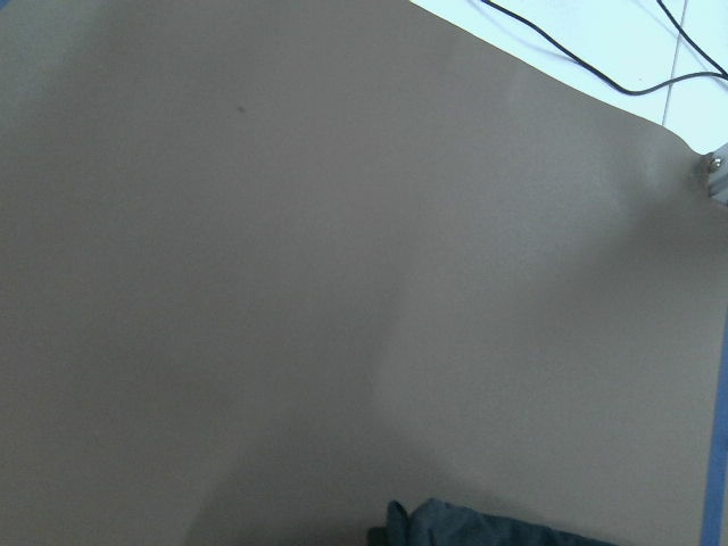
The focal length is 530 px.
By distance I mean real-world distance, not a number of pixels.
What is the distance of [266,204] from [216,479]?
116 millimetres

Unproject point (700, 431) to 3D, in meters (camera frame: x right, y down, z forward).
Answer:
(0.160, 0.074, 0.252)

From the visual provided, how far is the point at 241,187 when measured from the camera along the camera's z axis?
0.237 meters

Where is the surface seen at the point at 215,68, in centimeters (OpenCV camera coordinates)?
(-7.2, -10.0, 25.5)

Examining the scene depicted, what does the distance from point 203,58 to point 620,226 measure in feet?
0.755

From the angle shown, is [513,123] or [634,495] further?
[513,123]

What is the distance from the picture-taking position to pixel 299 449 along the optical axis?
0.672 ft

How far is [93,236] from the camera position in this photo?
21.4cm

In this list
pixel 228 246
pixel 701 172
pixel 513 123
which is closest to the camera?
pixel 228 246

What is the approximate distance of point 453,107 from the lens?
0.283m

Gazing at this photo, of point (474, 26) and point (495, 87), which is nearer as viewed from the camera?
point (495, 87)

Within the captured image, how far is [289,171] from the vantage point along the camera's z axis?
24.6 cm

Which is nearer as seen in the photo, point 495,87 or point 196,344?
point 196,344

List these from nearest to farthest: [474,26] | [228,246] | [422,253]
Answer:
1. [228,246]
2. [422,253]
3. [474,26]

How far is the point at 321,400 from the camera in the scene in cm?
21.3

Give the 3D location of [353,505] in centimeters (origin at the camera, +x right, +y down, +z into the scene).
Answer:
(-0.4, 8.8, 20.3)

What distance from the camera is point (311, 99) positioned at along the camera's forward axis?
0.861 feet

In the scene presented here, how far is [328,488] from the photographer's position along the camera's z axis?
0.665ft

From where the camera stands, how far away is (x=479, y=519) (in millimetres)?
209

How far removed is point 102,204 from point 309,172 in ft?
0.295

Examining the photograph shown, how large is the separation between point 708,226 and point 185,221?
279 millimetres

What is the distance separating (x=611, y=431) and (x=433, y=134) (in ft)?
0.545

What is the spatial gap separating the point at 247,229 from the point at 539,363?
14.5 centimetres
